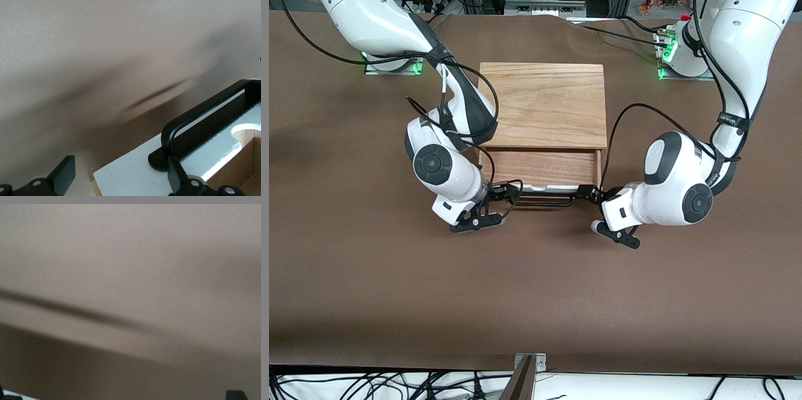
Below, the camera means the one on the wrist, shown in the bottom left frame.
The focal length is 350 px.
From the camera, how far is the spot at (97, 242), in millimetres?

264 mm

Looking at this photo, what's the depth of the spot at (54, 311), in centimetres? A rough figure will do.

29 cm

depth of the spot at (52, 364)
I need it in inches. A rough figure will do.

12 in

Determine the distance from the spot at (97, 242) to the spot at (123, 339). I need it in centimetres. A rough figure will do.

8 cm

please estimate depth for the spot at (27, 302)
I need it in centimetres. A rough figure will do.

29 cm

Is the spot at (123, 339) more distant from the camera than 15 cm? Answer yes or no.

yes

